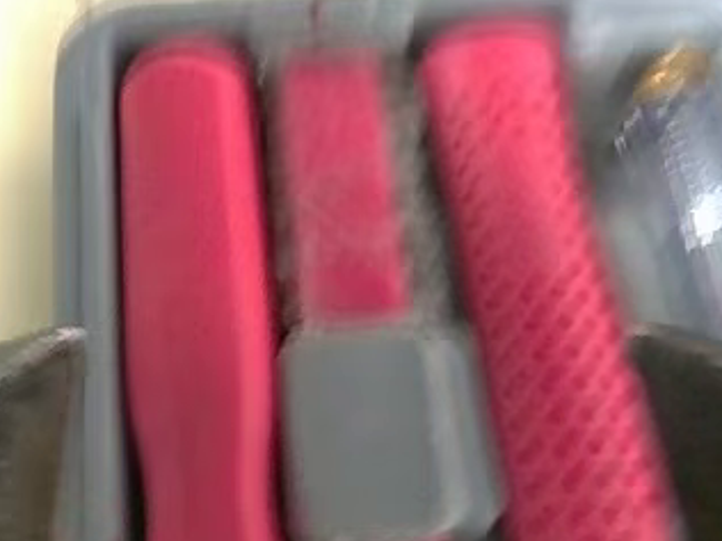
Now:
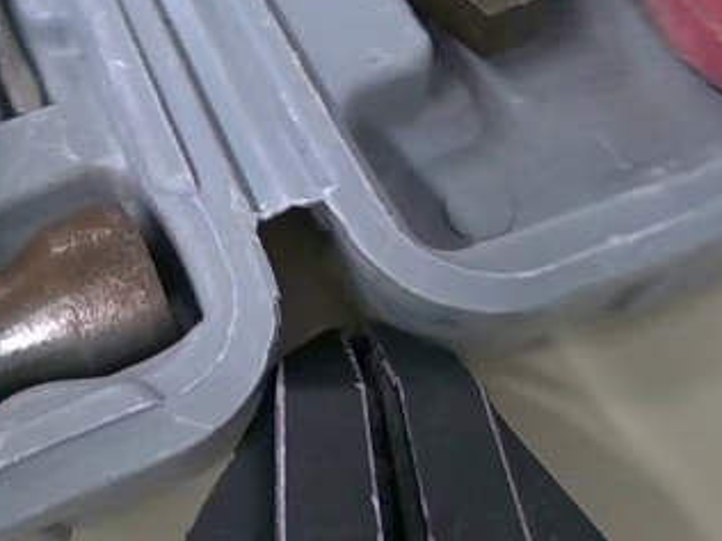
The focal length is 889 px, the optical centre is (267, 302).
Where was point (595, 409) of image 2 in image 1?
out of view
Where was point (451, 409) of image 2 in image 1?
on the gripper
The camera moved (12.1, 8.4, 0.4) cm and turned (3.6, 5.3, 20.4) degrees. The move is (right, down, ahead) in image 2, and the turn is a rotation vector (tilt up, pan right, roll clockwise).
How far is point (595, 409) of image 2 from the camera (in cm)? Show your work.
In image 1: out of view, so can't triangulate
Depth by eye ≈ 10.3 cm
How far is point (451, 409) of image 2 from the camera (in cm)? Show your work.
In image 1: it moves with the camera, so can't triangulate
Depth by eye ≈ 7.7 cm
